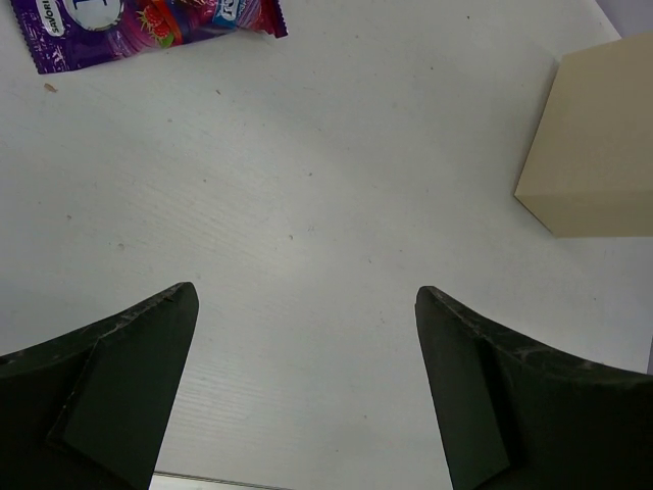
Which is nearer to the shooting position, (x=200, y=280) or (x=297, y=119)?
(x=200, y=280)

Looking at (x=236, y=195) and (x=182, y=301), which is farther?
(x=236, y=195)

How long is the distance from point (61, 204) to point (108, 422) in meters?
0.204

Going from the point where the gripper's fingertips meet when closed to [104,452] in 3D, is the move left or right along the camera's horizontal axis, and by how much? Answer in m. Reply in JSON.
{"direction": "left", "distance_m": 0.042}

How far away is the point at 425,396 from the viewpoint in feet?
1.297

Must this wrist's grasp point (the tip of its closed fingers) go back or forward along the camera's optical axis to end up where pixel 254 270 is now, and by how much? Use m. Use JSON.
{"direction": "forward", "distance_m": 0.159}

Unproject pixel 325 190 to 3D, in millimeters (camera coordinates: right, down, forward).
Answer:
(6, -50, 341)

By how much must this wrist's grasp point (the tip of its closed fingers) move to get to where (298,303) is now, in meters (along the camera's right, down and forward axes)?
(-0.011, 0.028, 0.178)

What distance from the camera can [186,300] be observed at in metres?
0.139

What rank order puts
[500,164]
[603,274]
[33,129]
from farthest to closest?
[603,274] → [500,164] → [33,129]

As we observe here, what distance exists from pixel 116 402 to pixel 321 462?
28.7cm

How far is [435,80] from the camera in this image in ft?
1.340

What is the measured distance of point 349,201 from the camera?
353mm

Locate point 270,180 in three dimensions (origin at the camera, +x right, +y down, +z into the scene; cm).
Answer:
(-3.8, -5.4, 31.7)

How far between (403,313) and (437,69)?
0.251 metres

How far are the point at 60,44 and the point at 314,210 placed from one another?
0.668 ft

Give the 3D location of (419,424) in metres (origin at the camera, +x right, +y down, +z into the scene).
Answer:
(0.099, 0.172, 0.391)

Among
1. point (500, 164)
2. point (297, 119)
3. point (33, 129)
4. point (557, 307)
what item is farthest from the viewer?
point (557, 307)

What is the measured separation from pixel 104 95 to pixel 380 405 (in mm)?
331

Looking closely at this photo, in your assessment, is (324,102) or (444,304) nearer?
(444,304)

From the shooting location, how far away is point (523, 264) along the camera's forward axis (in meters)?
0.477

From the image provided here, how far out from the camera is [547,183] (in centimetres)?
43.6

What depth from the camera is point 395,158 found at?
38.0 centimetres

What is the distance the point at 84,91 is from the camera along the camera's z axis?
25.3 cm

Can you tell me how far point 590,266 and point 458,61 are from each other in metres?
0.345

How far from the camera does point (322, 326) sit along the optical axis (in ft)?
1.109

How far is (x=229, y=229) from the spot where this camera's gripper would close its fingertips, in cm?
16.5
